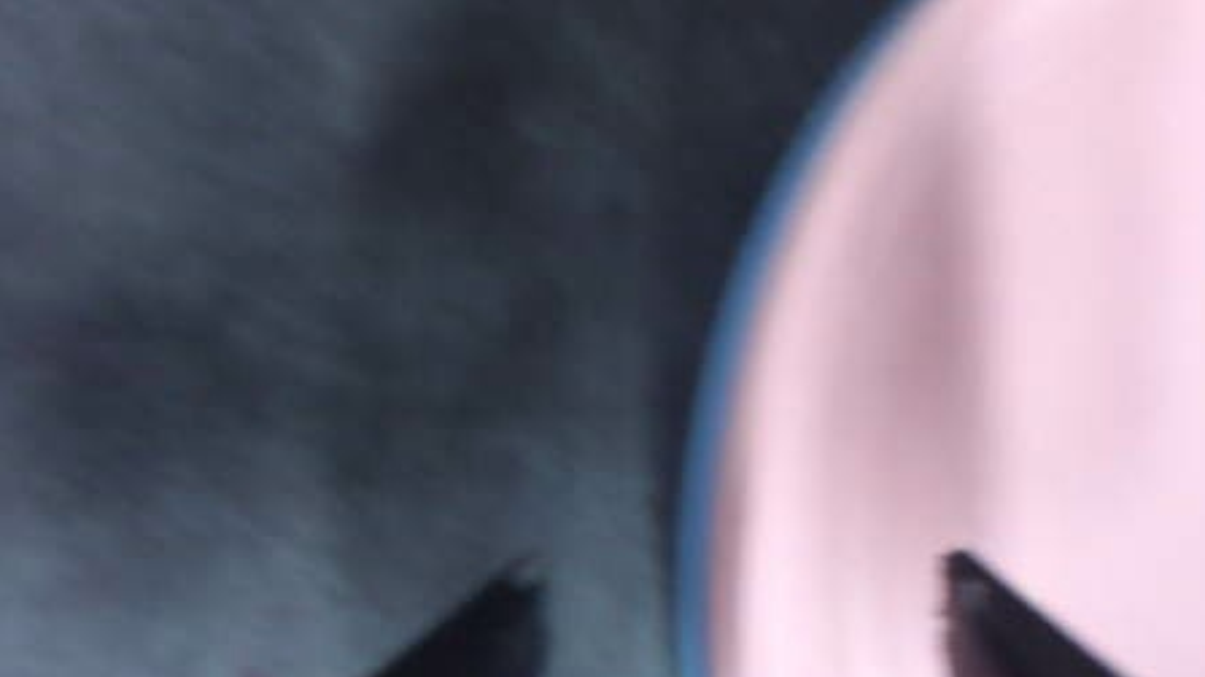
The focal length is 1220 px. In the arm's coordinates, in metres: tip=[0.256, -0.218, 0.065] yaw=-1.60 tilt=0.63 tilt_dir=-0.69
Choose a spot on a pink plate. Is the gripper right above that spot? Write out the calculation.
Pink plate: at (1171, 284)
Where the gripper would land: (625, 565)
Offset right in the picture ≈ 0.091 m
Offset up in the picture ≈ 0.041 m
Picture right, in the arm's axes = (cos(yaw), sin(yaw)) = (cos(-1.60), sin(-1.60)) = (-0.029, -1.000)
Picture up, in the arm's axes = (-sin(yaw), cos(yaw)) = (1.000, -0.029)
Move = offset right × picture right + offset up × picture up = 0.091 × (-0.029, -1.000) + 0.041 × (1.000, -0.029) = (0.038, -0.092) m
New position = tip + move = (0.256, -0.218) + (0.038, -0.092) = (0.294, -0.310) m
Distance to move = √(0.038² + (-0.092)²) = 0.100 m
Lined up (within 0.02 m)? 0.100 ≥ 0.02, so no
